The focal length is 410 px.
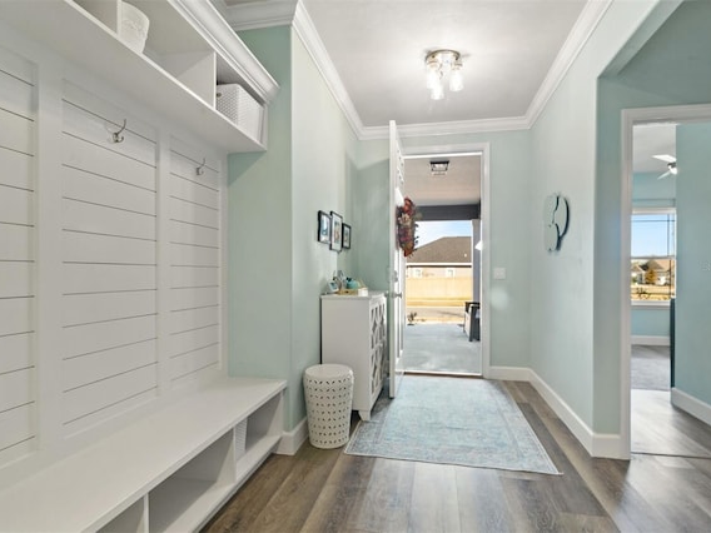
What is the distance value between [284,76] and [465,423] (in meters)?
2.53

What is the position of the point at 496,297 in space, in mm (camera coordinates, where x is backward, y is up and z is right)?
(-4157, -307, 1408)

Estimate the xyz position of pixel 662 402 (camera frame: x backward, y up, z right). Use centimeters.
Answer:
(-338, -110, 248)

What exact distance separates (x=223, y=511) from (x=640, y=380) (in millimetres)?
4018

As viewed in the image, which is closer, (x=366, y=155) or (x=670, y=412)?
(x=670, y=412)

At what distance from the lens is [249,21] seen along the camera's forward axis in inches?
93.8

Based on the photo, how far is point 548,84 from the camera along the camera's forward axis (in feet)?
10.7

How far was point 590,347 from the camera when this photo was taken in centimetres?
248

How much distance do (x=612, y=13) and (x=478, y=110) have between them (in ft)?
5.61

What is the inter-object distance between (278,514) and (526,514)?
3.55ft

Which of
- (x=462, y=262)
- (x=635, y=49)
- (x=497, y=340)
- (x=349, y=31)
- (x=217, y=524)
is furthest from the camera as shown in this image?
(x=462, y=262)

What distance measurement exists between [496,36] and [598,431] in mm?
2485

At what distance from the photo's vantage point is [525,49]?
2.83m

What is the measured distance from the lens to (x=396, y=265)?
378cm

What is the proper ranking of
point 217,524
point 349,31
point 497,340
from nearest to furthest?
point 217,524
point 349,31
point 497,340

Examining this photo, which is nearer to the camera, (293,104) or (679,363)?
(293,104)

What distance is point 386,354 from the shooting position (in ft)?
12.8

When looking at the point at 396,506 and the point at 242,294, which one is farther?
the point at 242,294

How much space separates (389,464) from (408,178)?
482 cm

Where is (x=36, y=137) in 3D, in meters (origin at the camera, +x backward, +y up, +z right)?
(-1.28, 0.41, -1.01)

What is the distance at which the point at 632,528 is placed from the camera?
173cm

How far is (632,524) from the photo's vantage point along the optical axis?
5.76 feet

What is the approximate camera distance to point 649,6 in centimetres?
183
